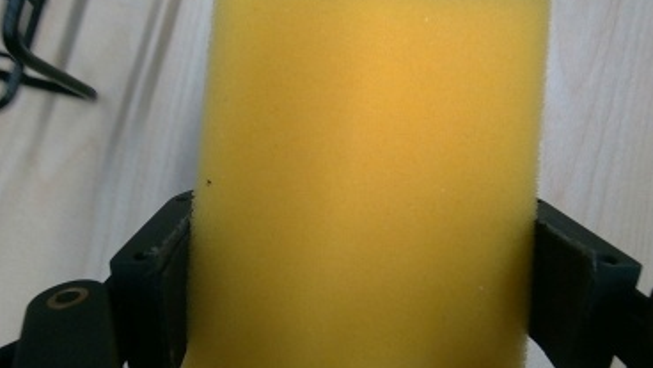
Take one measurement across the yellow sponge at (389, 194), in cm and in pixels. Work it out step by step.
Actual size ≈ 6.7 cm
Endpoints: (198, 181), (534, 204)
Size in the image = sqrt((534 - 198)^2 + (204 - 181)^2) = 337 px
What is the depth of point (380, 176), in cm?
7.0
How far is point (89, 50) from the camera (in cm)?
14.3
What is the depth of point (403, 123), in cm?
6.9
